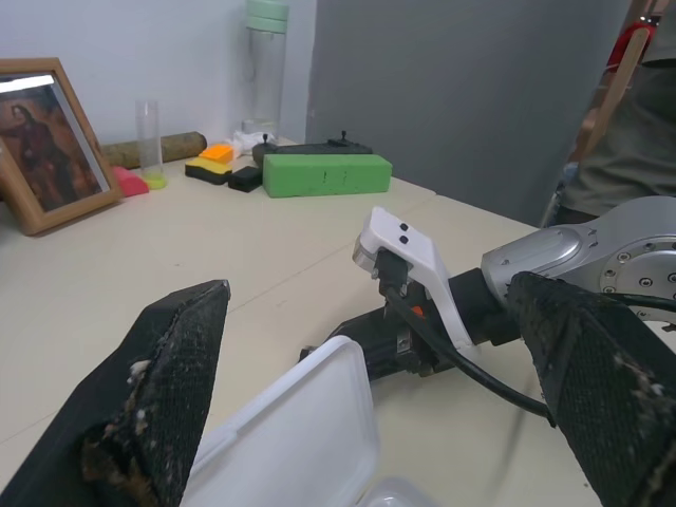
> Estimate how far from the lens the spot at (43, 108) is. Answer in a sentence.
The depth of the spot at (43, 108) is 0.471 m.
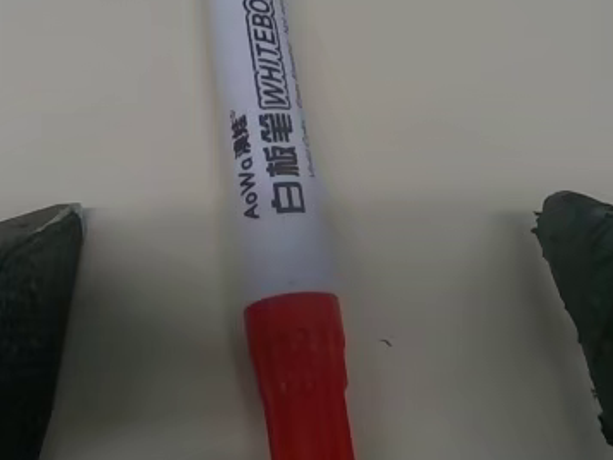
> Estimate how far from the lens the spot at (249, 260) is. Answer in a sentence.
The depth of the spot at (249, 260) is 0.105 m.
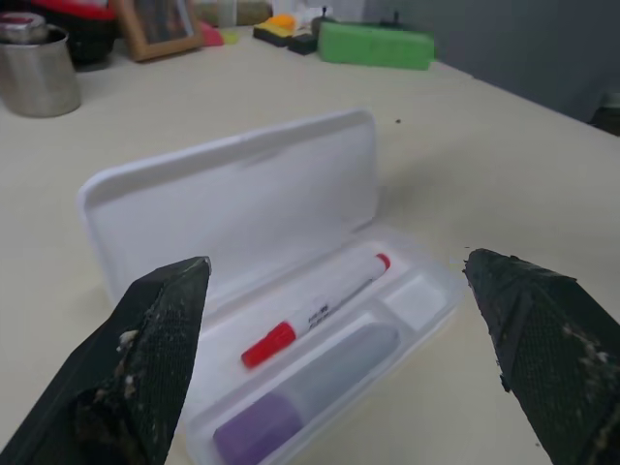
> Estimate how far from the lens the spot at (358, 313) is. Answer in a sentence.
The depth of the spot at (358, 313) is 0.254 m.
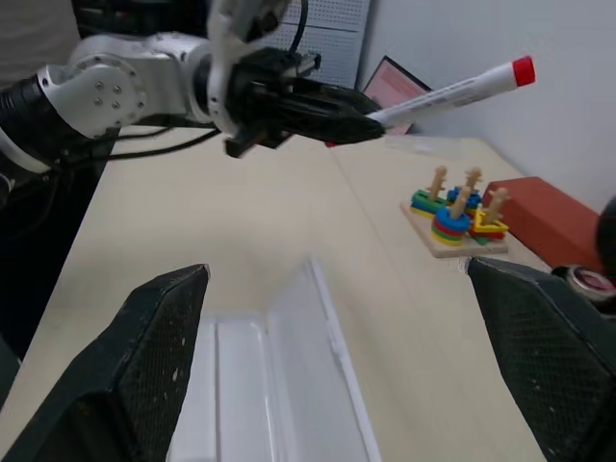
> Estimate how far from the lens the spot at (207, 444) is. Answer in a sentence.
The depth of the spot at (207, 444) is 0.285 m.
